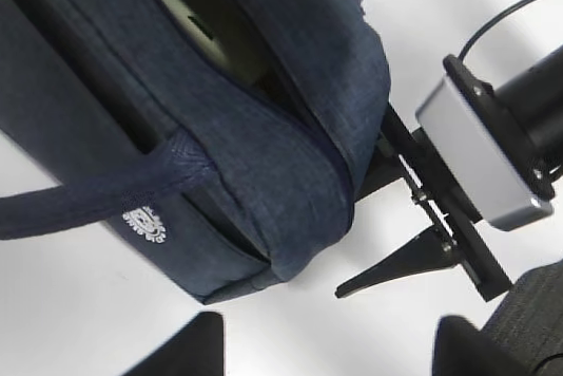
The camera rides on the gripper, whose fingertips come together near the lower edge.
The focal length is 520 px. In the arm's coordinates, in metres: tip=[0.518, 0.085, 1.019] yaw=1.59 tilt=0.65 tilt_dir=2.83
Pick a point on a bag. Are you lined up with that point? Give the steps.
Bag: at (250, 146)
Spot straight below the gripper: (238, 354)
Error right in the picture ≈ -0.018 m, after correcting for the viewing angle (in raw pixels, the point is right of the landing spot)
Error up in the picture ≈ 0.070 m
Picture right, in the arm's axes = (cos(yaw), sin(yaw)) = (cos(1.59), sin(1.59)) = (-0.019, 1.000)
Picture up, in the arm's axes = (-sin(yaw), cos(yaw)) = (-1.000, -0.019)
Move = error right × picture right + error up × picture up = -0.018 × (-0.019, 1.000) + 0.070 × (-1.000, -0.019) = (-0.070, -0.019) m
New position = tip + move = (0.518, 0.085) + (-0.070, -0.019) = (0.448, 0.066) m
Length of the move = √((-0.070)² + (-0.019)²) = 0.073 m
Lined up (within 0.02 m)? 0.073 ≥ 0.02, so no
